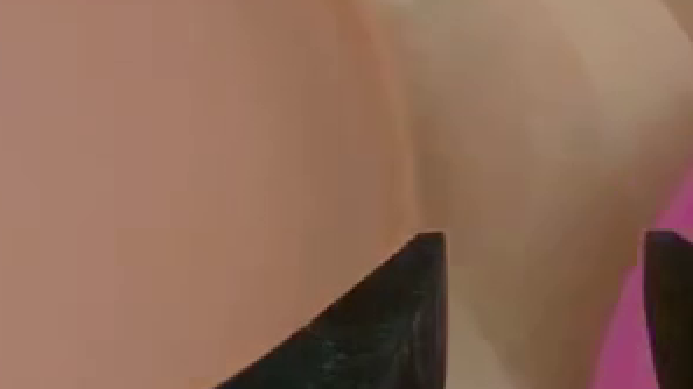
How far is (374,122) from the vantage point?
0.555 ft

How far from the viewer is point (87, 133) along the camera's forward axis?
0.18m

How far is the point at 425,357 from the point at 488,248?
0.287ft

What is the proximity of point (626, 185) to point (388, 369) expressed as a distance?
11.1 centimetres

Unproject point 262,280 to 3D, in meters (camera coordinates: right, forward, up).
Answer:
(-0.018, 0.178, -0.019)

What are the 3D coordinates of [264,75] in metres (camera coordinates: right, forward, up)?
(-0.018, 0.173, 0.027)

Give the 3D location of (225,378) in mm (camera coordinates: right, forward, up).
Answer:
(-26, 181, -41)

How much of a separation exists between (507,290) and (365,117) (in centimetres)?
5.0

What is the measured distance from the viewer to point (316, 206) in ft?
0.57

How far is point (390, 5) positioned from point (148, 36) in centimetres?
5.4

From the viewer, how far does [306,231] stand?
0.576ft

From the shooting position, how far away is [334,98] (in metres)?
0.17

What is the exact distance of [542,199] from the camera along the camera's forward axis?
0.545 ft

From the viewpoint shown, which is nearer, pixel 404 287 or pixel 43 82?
pixel 404 287

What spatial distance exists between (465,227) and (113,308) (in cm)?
8.0

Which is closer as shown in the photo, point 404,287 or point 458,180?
point 404,287

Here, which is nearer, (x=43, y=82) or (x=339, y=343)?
(x=339, y=343)

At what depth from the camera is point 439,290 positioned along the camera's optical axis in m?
0.09

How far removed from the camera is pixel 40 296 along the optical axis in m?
0.18

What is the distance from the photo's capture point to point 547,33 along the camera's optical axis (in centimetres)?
16.1
